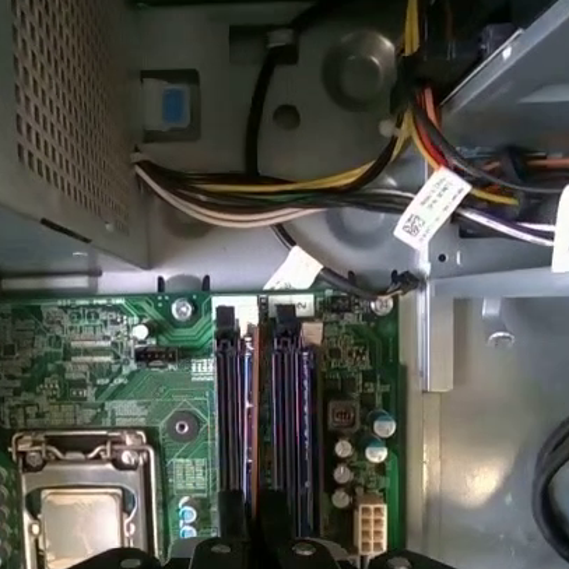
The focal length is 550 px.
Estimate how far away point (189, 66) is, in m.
0.205
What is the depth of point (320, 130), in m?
0.207
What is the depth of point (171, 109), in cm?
20.6
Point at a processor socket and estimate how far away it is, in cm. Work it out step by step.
Pixel: (87, 481)
Edges: (24, 508), (156, 493)
Size in pixels = √((156 − 24)² + (508 − 493)²) = 133 px
Actual size ≈ 5.0 cm
Distance from the camera = focal length × actual size ÷ size in pixels = 550 × 5.0 ÷ 133 = 20.7 cm
